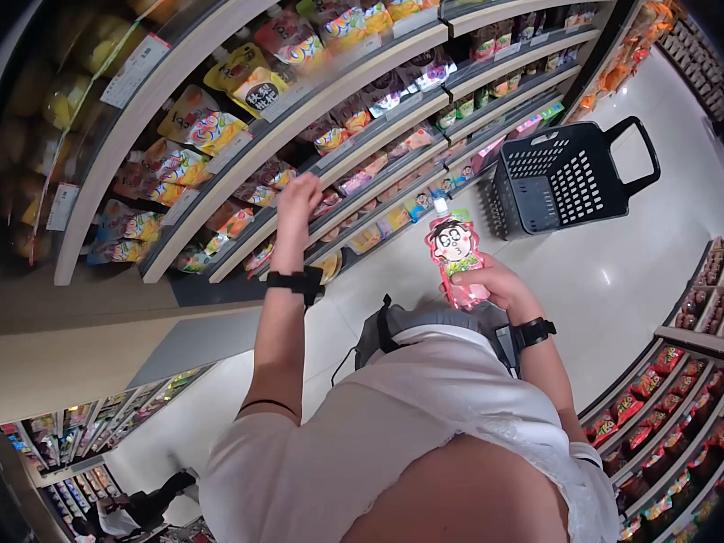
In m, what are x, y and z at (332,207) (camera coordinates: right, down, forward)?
(-0.089, -0.193, 0.822)

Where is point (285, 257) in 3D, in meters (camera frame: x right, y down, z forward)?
(-0.120, -0.022, 0.427)

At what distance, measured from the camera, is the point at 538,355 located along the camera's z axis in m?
0.348

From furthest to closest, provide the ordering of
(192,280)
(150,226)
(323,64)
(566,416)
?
(192,280), (150,226), (323,64), (566,416)

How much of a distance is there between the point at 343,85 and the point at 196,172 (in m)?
0.278

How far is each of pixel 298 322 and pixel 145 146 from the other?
0.366m

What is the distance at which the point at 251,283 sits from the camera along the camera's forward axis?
921 millimetres

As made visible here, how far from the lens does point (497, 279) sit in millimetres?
381

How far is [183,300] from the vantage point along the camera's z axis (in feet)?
2.235

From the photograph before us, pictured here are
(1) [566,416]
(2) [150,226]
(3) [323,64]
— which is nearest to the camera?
(1) [566,416]

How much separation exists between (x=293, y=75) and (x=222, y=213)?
350 mm

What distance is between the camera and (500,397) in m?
0.217

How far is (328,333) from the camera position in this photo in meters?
1.521

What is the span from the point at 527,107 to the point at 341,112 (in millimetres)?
933

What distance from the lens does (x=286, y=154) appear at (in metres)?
0.623

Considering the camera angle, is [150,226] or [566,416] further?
[150,226]

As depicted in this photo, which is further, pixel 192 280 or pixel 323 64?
pixel 192 280

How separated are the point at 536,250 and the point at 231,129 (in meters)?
1.396

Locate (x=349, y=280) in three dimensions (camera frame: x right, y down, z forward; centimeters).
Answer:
(-6.4, 4.4, 141.2)

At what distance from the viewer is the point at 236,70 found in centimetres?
27.9

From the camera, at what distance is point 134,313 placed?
1.695 ft

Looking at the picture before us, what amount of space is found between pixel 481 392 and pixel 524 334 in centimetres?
19.9

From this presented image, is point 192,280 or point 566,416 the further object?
point 192,280
